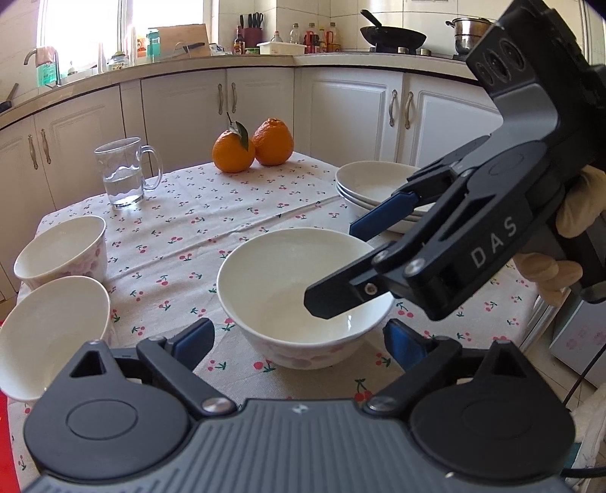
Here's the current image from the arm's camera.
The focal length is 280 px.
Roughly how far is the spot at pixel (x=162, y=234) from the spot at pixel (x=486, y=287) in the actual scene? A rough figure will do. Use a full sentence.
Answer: The 3D distance between the spot at pixel (x=162, y=234) and the spot at pixel (x=486, y=287) comes to 37 centimetres.
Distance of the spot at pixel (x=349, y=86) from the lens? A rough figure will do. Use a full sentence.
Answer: The depth at the spot at pixel (x=349, y=86) is 102 centimetres.
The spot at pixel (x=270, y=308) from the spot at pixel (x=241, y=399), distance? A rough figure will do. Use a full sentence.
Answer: Taking depth into account, the spot at pixel (x=270, y=308) and the spot at pixel (x=241, y=399) are 7 centimetres apart.
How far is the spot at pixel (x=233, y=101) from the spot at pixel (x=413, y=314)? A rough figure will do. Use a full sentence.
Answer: A string stretched from the spot at pixel (x=233, y=101) to the spot at pixel (x=413, y=314) would measure 123 centimetres.
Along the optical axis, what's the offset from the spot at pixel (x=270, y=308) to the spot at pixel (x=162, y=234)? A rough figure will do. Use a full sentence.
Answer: In this image, the spot at pixel (x=162, y=234) is behind the spot at pixel (x=270, y=308) by roughly 12 centimetres.
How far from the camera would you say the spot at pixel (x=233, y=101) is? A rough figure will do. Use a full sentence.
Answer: The depth at the spot at pixel (x=233, y=101) is 112 centimetres.
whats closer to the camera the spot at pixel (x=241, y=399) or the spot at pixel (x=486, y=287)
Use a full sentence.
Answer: Between the spot at pixel (x=241, y=399) and the spot at pixel (x=486, y=287), the one more in the foreground is the spot at pixel (x=241, y=399).
